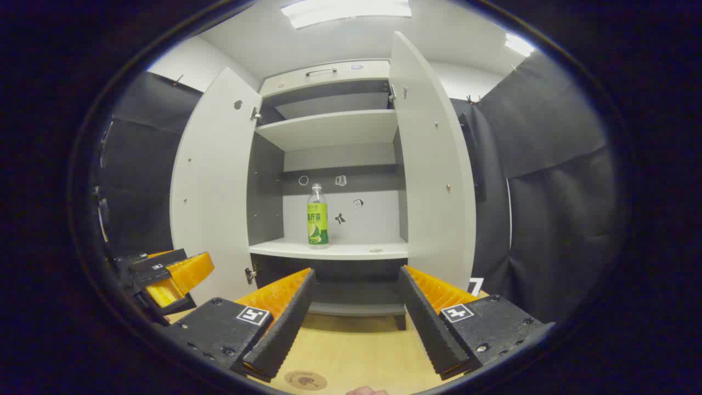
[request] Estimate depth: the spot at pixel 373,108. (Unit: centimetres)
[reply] 62.2 centimetres
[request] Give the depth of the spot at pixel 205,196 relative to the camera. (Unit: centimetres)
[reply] 30.5 centimetres
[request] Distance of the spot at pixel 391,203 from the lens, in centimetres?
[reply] 67.4 centimetres
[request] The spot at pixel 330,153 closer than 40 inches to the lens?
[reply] yes
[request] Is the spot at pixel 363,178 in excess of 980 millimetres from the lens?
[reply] no
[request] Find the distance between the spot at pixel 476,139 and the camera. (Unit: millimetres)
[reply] 823 millimetres
